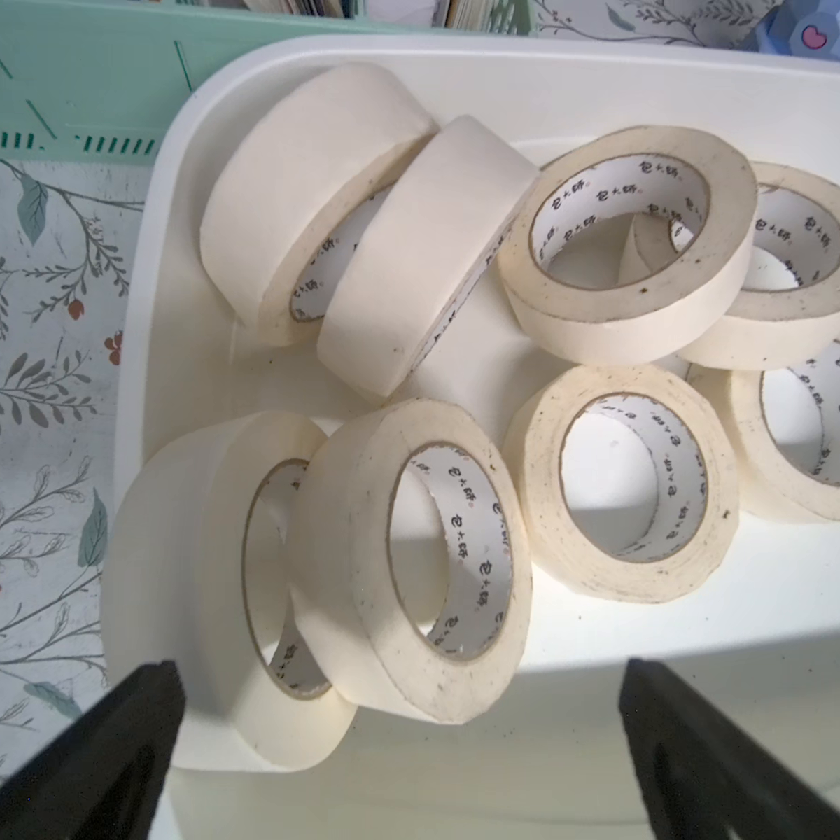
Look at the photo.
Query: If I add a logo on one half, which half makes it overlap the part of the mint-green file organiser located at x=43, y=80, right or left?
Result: left
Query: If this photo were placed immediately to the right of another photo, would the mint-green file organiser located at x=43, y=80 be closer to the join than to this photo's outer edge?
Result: yes
